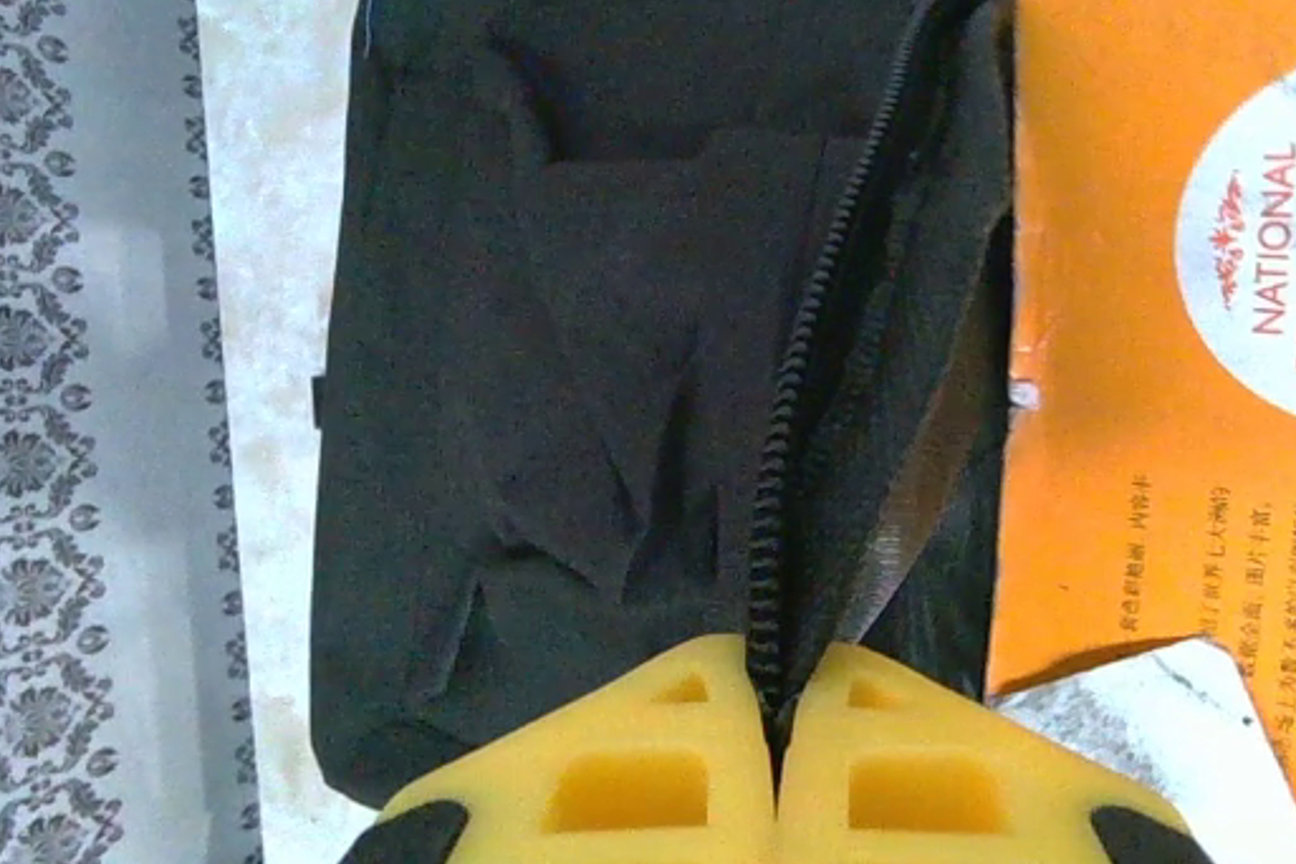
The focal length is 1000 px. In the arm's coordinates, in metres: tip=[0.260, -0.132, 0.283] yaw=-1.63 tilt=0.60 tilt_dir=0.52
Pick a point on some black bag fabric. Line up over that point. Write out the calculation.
Black bag fabric: at (627, 82)
Spot straight below the gripper: (1048, 462)
Gap right in the picture ~ -0.112 m
Gap up in the picture ~ 0.117 m
Picture right, in the arm's axes = (cos(yaw), sin(yaw)) = (cos(-1.63), sin(-1.63)) = (-0.059, -0.998)
Picture up, in the arm's axes = (-sin(yaw), cos(yaw)) = (0.998, -0.059)
Move = gap right * picture right + gap up * picture up = -0.112 * (-0.059, -0.998) + 0.117 * (0.998, -0.059) = (0.123, 0.105) m
Goal = tip + move = (0.260, -0.132) + (0.123, 0.105) = (0.383, -0.027) m
Distance to move = sqrt(0.123**2 + 0.105**2) = 0.162 m
Already lined up (within 0.02 m)? 0.162 >= 0.02, so no
